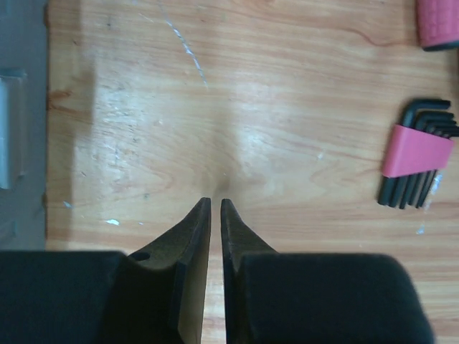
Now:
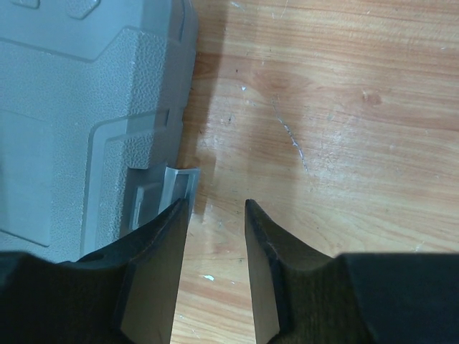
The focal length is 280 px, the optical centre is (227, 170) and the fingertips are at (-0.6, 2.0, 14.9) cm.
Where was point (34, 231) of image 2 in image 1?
out of view
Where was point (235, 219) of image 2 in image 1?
[133, 149]
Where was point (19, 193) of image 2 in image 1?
out of view
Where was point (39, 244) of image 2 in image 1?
out of view
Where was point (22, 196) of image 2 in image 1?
out of view
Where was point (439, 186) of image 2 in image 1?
[334, 90]
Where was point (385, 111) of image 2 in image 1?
[279, 9]
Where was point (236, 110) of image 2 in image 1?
[115, 11]
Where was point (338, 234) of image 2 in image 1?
[245, 152]
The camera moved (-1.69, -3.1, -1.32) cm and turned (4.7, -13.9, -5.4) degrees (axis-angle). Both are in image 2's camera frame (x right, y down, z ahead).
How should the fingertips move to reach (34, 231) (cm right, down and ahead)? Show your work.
Same point in image 1: out of view, so can't triangulate
Depth ~ 13.8 cm
Right of the camera ~ -9.7 cm
Down from the camera ~ 3.0 cm
Offset = (right, down, depth) - fingertips = (-9.7, 3.0, 13.8) - (-0.6, 2.0, 14.9) = (-9.1, 1.0, -1.1) cm
Between the fingers? no
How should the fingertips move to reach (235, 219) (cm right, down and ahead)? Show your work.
Same point in image 1: (133, 149)
Lens distortion: small
With the camera's turn undone = (133, 149) rotated by (-4.7, 13.9, 5.4) degrees = (206, 167)
Disparity in y = 167 - 219 = -52 px
Pixels from centre = 167 - 170 = -3 px
Depth = (focal length * move down - pixels from centre * move ahead) / disparity = (280 * (-3.1) - (-3) * (-1.32)) / (-52) = (-868 - 3.96) / (-52) = -871.96 / (-52) = 16.8 cm
Right of the camera = (x - centre x) * depth / focal length = (235 - 227) * 16.8 / 280 = 0.5 cm
Down from the camera = (y - centre y) * depth / focal length = (219 - 170) * 16.8 / 280 = 2.9 cm
Offset = (right, down, depth) - fingertips = (0.5, 2.9, 16.8) - (-0.6, 2.0, 14.9) = (1.1, 0.9, 1.9) cm
Between the fingers? no
